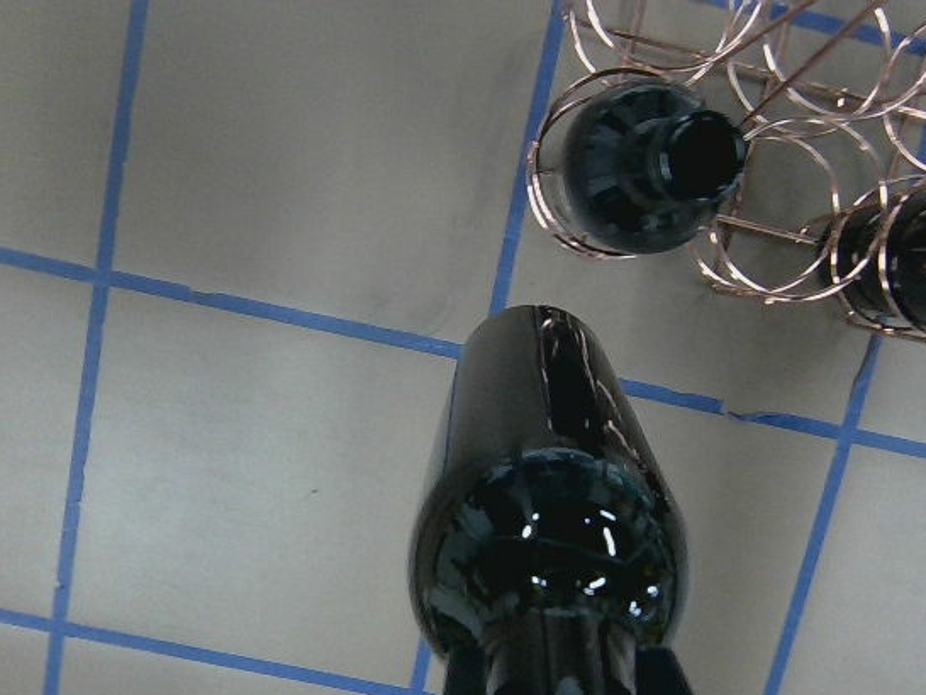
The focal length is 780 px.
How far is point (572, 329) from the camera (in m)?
0.295
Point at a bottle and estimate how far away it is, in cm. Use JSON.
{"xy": [652, 160], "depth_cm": 23.7}
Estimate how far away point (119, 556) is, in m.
0.516
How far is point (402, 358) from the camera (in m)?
0.495
